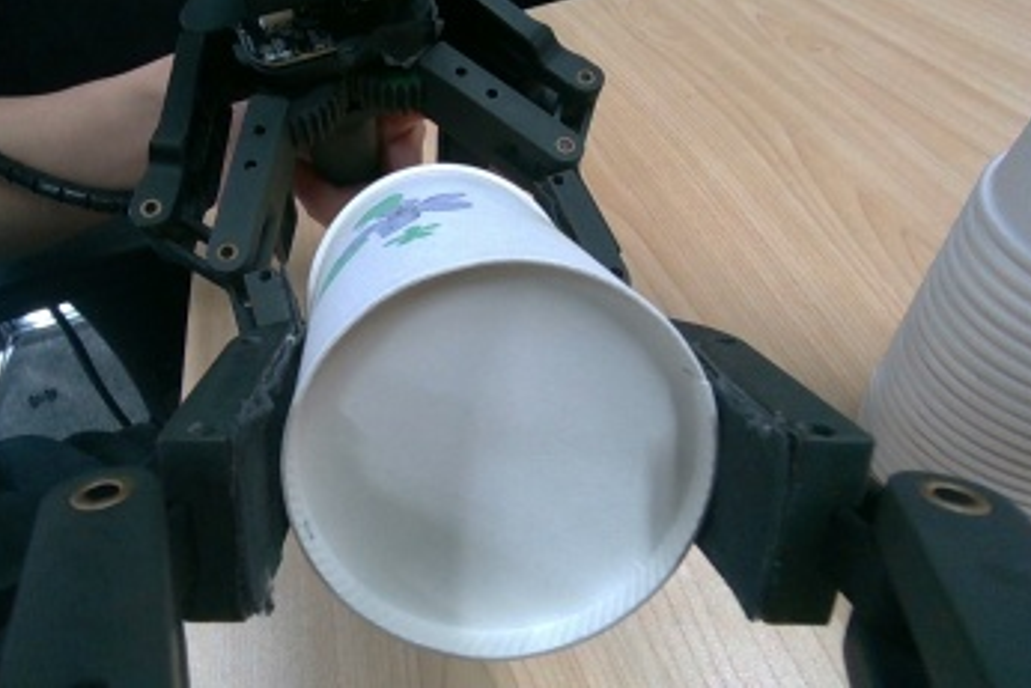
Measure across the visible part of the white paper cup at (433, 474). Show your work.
Physical span ≈ 5.0 cm
Endpoints: (334, 587), (610, 275)
Span in pixels = √((610 − 334)² + (587 − 275)²) = 417 px
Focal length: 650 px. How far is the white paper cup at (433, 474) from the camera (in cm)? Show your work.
Depth = focal length × physical span / span in pixels = 650 × 5.0 / 417 = 7.8 cm
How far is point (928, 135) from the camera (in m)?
0.33
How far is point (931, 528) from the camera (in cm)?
6.0
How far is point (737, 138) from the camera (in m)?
0.35
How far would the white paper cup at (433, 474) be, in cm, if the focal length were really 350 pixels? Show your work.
Depth = focal length × physical span / span in pixels = 350 × 5.0 / 417 = 4.2 cm
